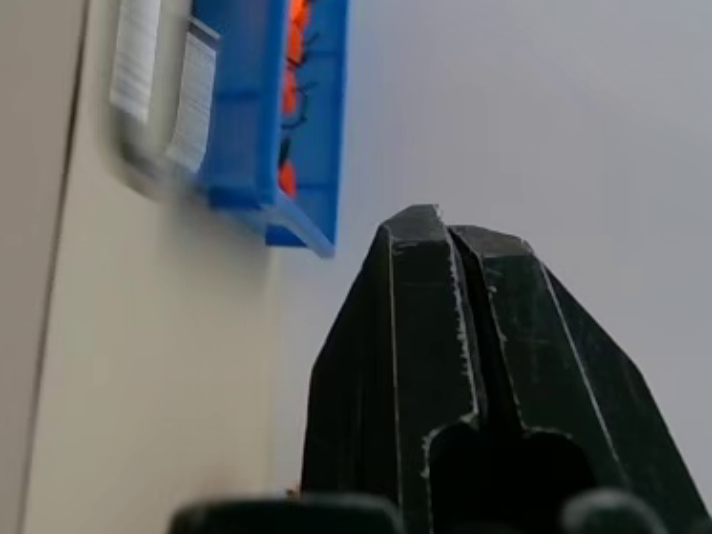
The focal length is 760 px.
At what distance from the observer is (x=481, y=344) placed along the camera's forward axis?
6.9 cm

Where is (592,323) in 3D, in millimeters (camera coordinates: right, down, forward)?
(22, 5, 70)

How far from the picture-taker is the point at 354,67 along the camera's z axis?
663mm

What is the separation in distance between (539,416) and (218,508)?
26 mm

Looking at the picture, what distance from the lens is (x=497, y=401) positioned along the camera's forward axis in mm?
64

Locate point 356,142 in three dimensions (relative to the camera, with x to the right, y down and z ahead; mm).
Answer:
(1, -110, 653)

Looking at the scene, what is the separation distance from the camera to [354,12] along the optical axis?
26.42 inches

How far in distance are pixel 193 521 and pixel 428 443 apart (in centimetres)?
1.8

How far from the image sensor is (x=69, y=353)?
0.987ft

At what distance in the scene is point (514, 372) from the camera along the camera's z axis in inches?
2.51

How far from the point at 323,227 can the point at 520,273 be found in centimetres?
52.1

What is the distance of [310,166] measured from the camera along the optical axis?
0.592m

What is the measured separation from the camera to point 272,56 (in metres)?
0.393

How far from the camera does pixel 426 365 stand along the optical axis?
64mm

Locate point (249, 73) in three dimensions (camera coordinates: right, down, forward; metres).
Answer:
(-0.056, -0.103, 0.395)

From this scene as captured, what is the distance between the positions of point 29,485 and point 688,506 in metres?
0.266
